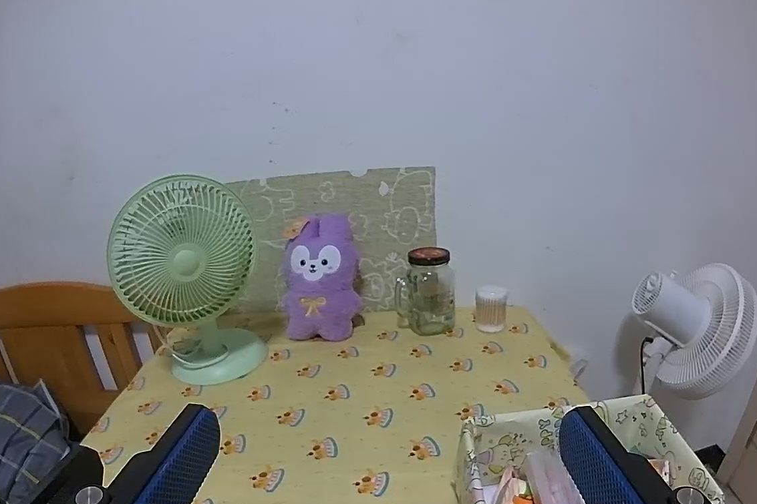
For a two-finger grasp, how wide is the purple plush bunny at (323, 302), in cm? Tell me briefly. About 12.3 centimetres, judging by the image.
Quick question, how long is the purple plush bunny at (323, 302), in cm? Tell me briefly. 22.0 centimetres or so.
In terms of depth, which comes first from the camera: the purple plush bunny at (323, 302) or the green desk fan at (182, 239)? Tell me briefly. Closer: the green desk fan
